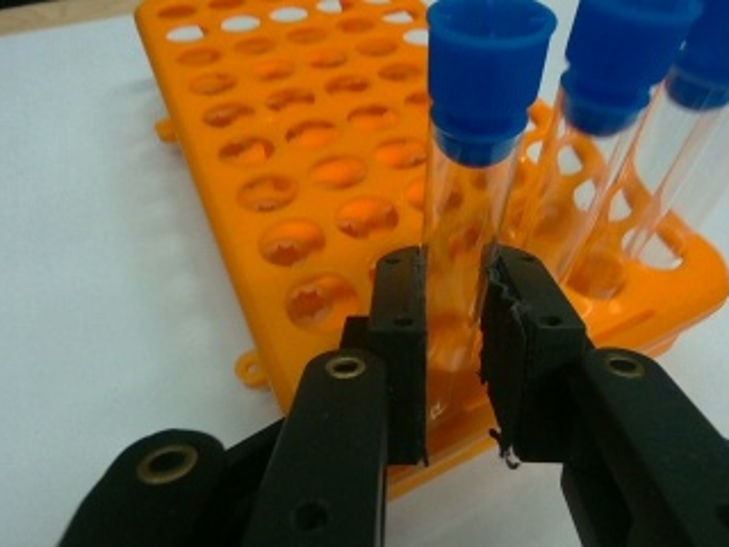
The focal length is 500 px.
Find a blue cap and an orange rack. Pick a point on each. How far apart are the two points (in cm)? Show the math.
Blue cap: pixel (490, 35), depth ≈ 5.5 cm
Orange rack: pixel (292, 76), depth ≈ 19.1 cm
Gap across the image ≈ 7.3 cm
Depth gap = 19.1 − 5.5 = 13.6 cm
Total distance = √(gap across the image² + depth gap²) = √(7.3² + 13.6²) = 15.4 cm
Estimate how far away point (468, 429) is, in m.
0.095
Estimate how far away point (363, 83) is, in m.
0.191
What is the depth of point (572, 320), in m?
0.076
